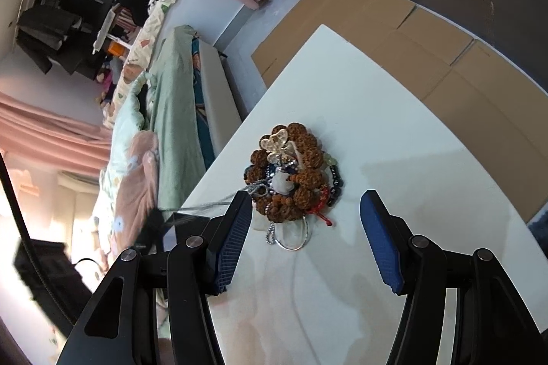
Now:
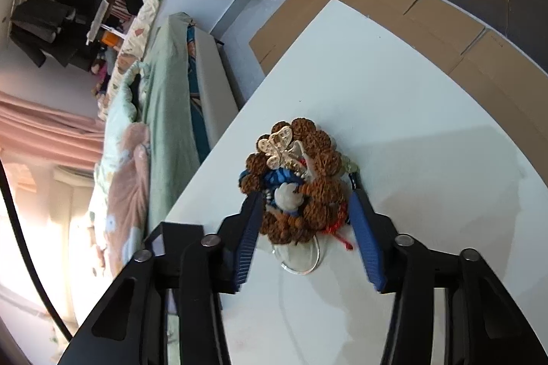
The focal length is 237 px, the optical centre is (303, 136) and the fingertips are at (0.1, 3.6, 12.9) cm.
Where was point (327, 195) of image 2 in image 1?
[310, 181]
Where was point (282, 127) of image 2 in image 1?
[279, 130]
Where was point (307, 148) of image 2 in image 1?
[298, 146]
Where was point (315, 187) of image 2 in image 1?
[302, 176]
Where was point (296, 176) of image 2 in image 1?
[291, 168]
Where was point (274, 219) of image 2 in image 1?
[270, 200]
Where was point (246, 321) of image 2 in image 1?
[246, 299]
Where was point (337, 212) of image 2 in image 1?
[320, 195]
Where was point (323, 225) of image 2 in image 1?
[307, 206]
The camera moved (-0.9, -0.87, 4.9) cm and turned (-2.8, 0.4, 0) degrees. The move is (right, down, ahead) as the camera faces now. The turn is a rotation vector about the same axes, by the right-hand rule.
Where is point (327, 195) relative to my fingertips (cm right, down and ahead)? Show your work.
Same point in image 1: (310, 181)
Lens distortion: small
Without the rotation = (310, 181) rotated by (2.8, -0.4, 0) degrees = (308, 169)
Shift in y = 169 - 195 = -26 px
Pixels from centre = 169 - 136 = 33 px
Depth = (focal length × move down - pixels from centre × move ahead) / shift = (237 × (-0.87) - 33 × 4.9) / (-26) = (-206.19 - 161.7) / (-26) = -367.89 / (-26) = 14.1 cm
Right of the camera = (x - centre x) × depth / focal length = (327 - 303) × 14.1 / 237 = 1.4 cm
Down from the camera = (y - centre y) × depth / focal length = (195 - 136) × 14.1 / 237 = 3.5 cm
Offset = (right, down, depth) - fingertips = (1.4, 3.5, 14.1) - (0.1, 3.6, 12.9) = (1.3, -0.1, 1.2) cm
Between the fingers? maybe
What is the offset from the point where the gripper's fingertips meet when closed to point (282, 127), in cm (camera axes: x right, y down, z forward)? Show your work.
Same point in image 1: (279, 130)
Lens distortion: small
Without the rotation = (279, 130) rotated by (2.8, -0.4, 0) degrees = (277, 118)
Shift in y = 118 - 127 = -9 px, too small to triangulate
Depth by eye ≈ 17.1 cm
Right of the camera = (x - centre x) × depth / focal length = (282 - 303) × 17.1 / 237 = -1.5 cm
Down from the camera = (y - centre y) × depth / focal length = (127 - 136) × 17.1 / 237 = -0.6 cm
Offset = (right, down, depth) - fingertips = (-1.5, -0.6, 17.1) - (0.1, 3.6, 12.9) = (-1.6, -4.2, 4.2) cm
Between the fingers? no
